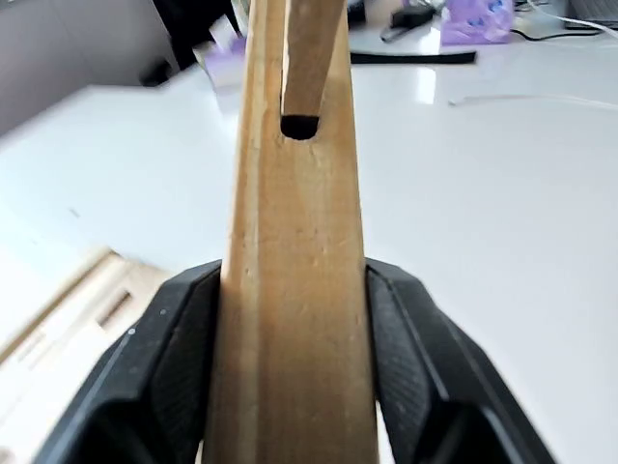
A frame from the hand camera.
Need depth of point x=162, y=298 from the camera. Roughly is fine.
0.07 metres.

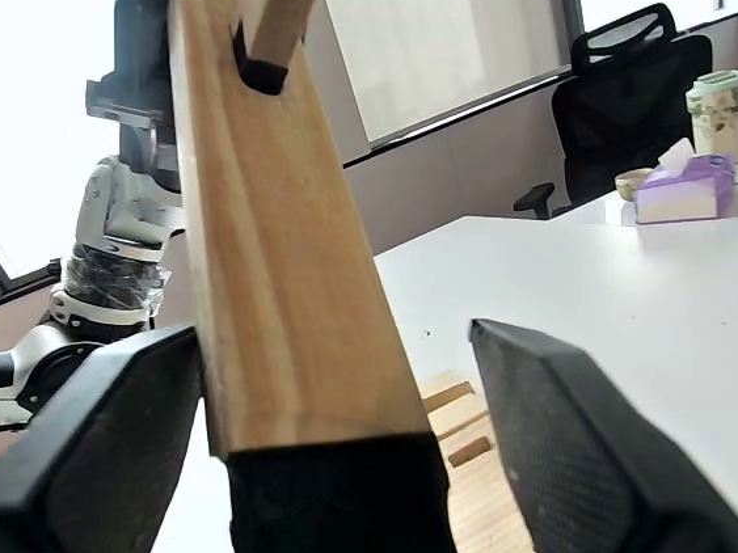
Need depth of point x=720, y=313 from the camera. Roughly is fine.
0.38 metres.

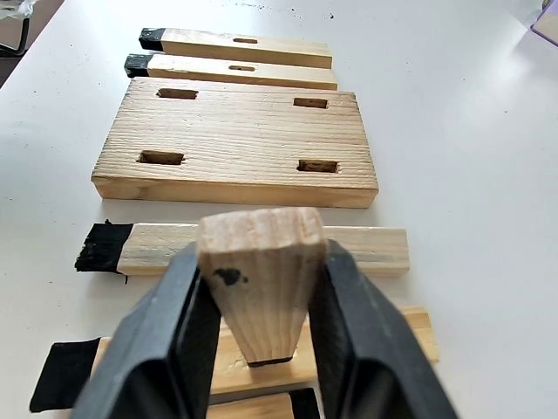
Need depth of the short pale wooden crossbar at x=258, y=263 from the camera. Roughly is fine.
0.07 metres.

